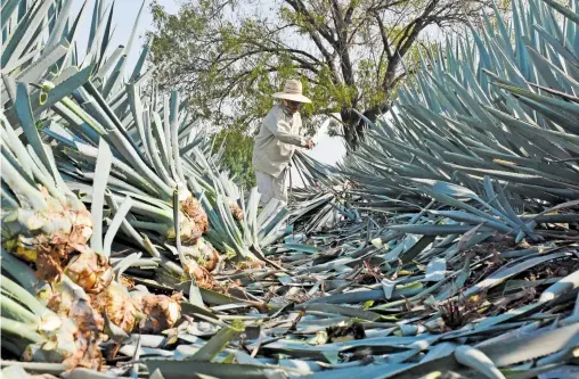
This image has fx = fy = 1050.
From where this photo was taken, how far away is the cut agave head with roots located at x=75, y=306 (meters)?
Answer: 5.00 m
